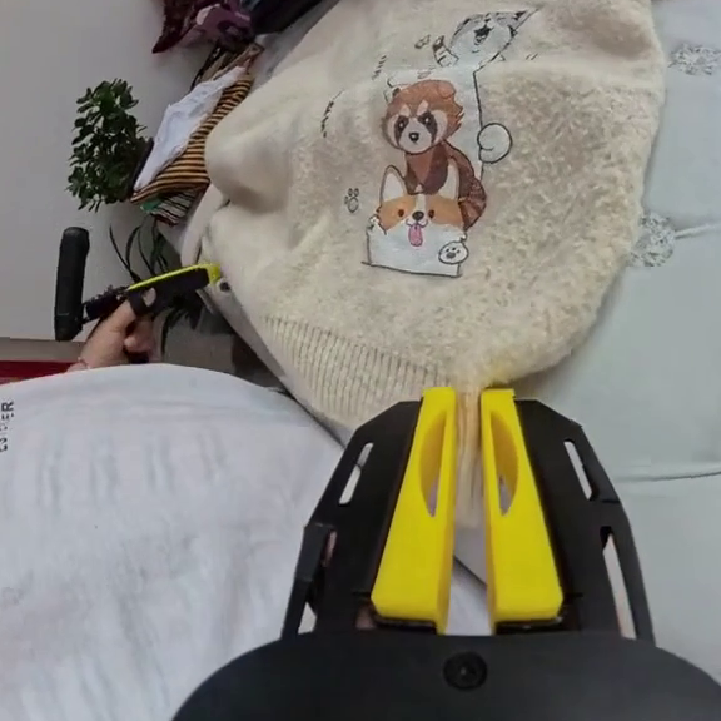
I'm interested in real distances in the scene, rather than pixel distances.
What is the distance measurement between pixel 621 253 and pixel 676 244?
3.3 centimetres

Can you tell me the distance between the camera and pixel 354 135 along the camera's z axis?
25.3cm

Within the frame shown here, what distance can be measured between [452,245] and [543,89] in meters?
0.109

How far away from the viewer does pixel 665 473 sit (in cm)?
11.8

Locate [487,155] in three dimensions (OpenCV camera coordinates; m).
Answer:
(0.068, -0.124, 0.182)

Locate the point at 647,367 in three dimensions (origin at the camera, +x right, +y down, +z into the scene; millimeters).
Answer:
(138, 0, 132)

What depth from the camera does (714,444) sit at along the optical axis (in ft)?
0.337

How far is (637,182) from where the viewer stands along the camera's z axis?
0.129 m

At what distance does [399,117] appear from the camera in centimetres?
21.9

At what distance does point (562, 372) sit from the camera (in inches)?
6.38

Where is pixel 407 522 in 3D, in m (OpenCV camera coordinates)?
(0.009, 0.036, 0.072)

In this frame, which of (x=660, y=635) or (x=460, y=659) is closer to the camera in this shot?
(x=460, y=659)

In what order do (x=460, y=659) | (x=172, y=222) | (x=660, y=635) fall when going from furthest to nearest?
(x=172, y=222)
(x=660, y=635)
(x=460, y=659)

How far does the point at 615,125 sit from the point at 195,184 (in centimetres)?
91.4

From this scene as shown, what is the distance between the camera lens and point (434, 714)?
3.3 centimetres

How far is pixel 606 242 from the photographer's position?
140 millimetres

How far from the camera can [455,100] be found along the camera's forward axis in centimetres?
18.5

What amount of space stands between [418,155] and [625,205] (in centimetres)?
13.8

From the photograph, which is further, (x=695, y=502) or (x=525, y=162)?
(x=525, y=162)

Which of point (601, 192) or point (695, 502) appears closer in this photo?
point (695, 502)

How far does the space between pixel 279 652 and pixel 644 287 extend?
201 mm

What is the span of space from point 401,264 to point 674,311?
0.557ft

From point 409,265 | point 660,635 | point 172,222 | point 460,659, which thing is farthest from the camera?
point 172,222
